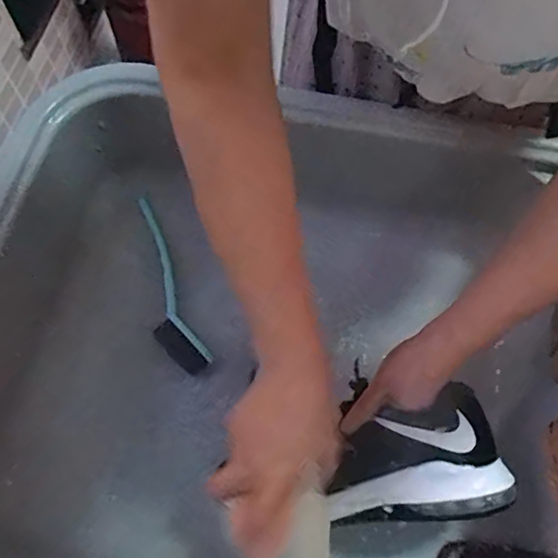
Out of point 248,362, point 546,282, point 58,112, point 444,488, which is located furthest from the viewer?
point 248,362

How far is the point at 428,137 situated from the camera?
1.836ft

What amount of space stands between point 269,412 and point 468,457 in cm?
17.3

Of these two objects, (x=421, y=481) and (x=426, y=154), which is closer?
(x=421, y=481)

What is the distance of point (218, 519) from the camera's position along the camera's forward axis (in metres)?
0.54

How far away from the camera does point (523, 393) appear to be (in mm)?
577

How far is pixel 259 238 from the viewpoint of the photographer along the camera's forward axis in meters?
0.35

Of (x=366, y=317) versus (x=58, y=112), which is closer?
(x=58, y=112)

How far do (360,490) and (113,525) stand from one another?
249 millimetres

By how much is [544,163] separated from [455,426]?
0.912ft

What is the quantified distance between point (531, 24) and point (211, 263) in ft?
1.61

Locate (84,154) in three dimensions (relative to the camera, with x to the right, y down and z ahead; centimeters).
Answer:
(-20.9, -13.4, 57.9)

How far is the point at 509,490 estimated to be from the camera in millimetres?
444

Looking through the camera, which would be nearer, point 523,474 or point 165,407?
point 523,474

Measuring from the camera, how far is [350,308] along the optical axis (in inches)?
26.05

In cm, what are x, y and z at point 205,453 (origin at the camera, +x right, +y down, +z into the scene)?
(-8.0, 18.9, 58.2)

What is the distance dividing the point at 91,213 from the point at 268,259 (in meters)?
0.33

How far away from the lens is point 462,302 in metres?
0.44

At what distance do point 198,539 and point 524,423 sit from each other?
353 mm

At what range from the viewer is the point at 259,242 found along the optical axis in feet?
1.17

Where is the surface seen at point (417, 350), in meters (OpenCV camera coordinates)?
(0.118, 0.061, 0.456)

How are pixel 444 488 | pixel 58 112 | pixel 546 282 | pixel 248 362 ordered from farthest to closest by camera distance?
pixel 248 362
pixel 58 112
pixel 444 488
pixel 546 282

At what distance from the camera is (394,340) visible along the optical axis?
0.65 m
